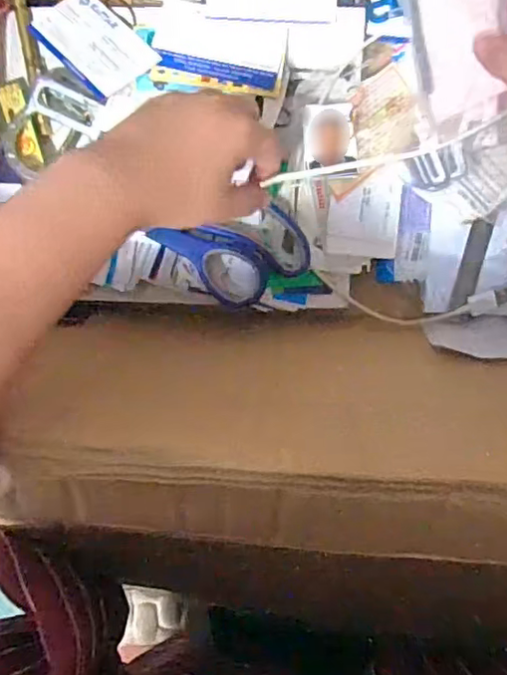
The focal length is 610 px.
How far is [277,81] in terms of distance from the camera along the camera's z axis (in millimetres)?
407

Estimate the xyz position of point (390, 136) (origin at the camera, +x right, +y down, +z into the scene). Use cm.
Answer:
(9.4, -13.8, 41.7)

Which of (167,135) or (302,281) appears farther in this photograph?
(302,281)

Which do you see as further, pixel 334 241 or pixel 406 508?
pixel 334 241

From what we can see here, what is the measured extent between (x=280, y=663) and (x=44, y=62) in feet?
1.338

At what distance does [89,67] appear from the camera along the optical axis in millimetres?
405

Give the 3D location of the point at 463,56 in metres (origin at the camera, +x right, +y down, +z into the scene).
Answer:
(0.115, -0.154, 0.333)

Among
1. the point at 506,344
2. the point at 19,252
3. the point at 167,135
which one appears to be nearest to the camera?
the point at 19,252

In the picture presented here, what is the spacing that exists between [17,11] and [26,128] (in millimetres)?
82

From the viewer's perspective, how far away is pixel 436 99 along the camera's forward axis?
0.357 m

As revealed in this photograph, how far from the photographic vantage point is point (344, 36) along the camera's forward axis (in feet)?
1.350

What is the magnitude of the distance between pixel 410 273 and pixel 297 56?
0.171 meters

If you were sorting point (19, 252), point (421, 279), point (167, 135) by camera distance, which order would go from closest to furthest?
1. point (19, 252)
2. point (167, 135)
3. point (421, 279)

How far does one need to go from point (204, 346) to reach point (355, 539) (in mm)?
192

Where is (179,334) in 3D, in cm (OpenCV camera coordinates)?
(-5.1, -0.3, 42.0)

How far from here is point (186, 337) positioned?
41.5cm

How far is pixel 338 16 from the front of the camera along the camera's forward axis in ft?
1.349

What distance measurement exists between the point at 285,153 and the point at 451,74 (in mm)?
120

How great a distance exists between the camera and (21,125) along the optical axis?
1.381ft

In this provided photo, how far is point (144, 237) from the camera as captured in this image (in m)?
0.421

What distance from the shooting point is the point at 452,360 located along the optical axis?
39.5 cm

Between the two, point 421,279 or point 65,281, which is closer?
point 65,281

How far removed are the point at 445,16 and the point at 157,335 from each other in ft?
0.846
